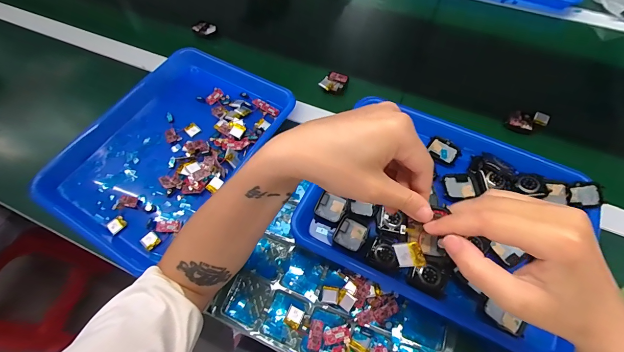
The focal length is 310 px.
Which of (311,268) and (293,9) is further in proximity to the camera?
(293,9)

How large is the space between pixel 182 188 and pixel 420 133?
0.341 metres

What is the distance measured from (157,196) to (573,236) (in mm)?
450

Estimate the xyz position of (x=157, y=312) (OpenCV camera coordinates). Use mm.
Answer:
(-133, 117, 263)

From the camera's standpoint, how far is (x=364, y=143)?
199 millimetres

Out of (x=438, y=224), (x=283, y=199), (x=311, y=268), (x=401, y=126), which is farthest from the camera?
(x=311, y=268)

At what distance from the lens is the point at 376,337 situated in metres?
0.337

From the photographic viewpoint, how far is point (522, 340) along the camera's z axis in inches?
12.46

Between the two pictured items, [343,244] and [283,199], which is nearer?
[283,199]

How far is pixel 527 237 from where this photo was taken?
0.186 metres

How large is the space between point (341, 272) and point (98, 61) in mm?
774

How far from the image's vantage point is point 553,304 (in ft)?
0.601

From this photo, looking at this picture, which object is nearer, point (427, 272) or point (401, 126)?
point (401, 126)

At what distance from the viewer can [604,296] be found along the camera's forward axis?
18.0 cm

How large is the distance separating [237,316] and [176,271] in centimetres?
10.4

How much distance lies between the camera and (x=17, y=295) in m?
1.175

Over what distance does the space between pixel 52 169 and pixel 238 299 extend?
1.113 ft

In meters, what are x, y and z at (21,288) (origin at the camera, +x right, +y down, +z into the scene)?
(-1.105, 0.426, 1.168)

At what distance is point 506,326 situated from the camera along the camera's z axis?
0.323 meters

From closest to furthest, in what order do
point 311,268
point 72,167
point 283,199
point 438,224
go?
point 438,224
point 283,199
point 311,268
point 72,167

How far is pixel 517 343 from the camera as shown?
12.47 inches

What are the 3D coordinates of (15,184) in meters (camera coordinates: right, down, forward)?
(-0.600, 0.018, 0.622)

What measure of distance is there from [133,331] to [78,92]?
2.494 feet
